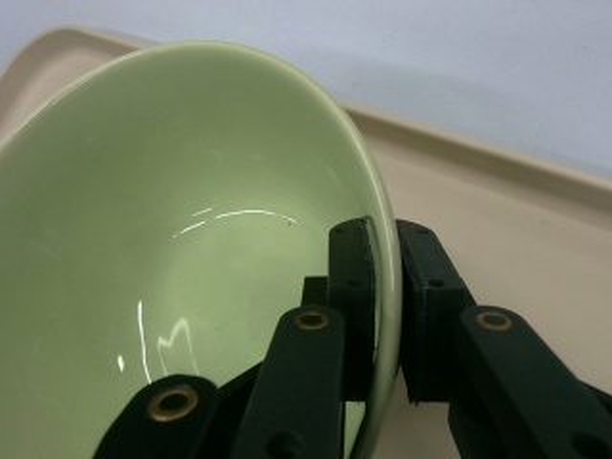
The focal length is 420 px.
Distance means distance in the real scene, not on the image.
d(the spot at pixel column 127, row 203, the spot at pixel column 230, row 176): 3 cm.
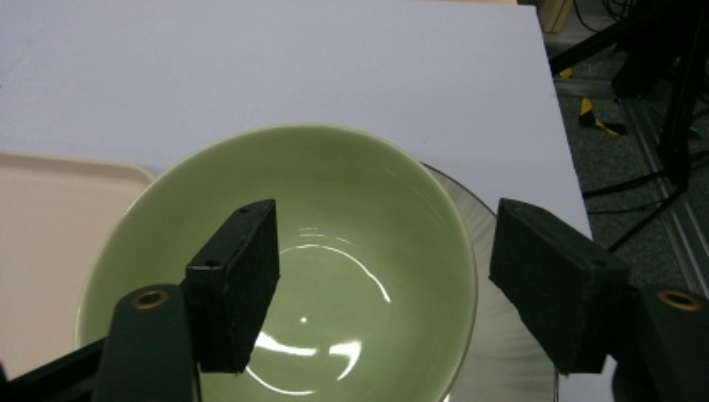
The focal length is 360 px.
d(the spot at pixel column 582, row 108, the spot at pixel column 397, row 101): 141 cm.
